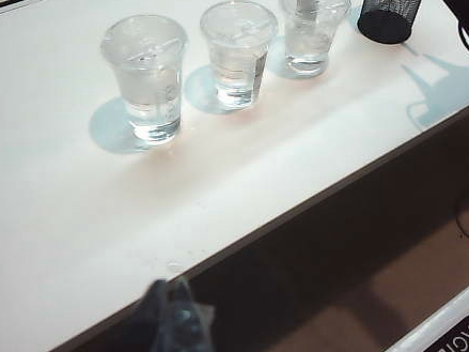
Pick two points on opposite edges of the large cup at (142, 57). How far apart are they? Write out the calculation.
True size ≈ 15.4 cm
Edge pixels: (136, 135), (146, 15)
Size in the image = sqrt((146 - 136)^2 + (135 - 15)^2) = 120 px
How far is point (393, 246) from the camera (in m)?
1.48
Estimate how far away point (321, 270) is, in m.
1.43
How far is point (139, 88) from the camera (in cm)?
53.9
